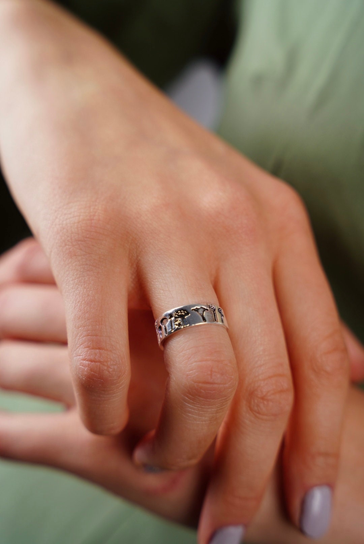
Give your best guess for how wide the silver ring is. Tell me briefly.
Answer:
roughly 6mm
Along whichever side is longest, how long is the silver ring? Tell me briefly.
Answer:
Probably 18mm.
